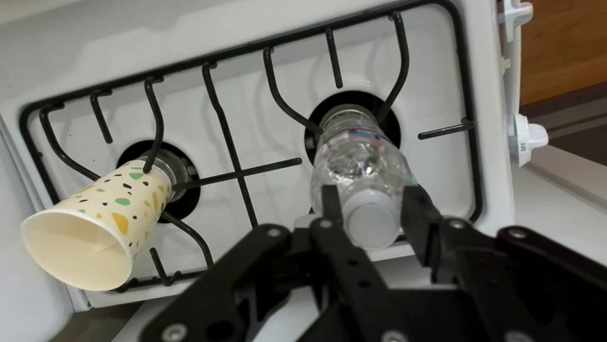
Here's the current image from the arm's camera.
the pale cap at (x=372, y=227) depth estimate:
16.7 centimeters
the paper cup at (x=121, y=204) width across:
8.3 centimeters
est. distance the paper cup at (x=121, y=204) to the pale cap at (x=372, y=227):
22.8 centimeters
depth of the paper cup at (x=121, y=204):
29.5 centimeters
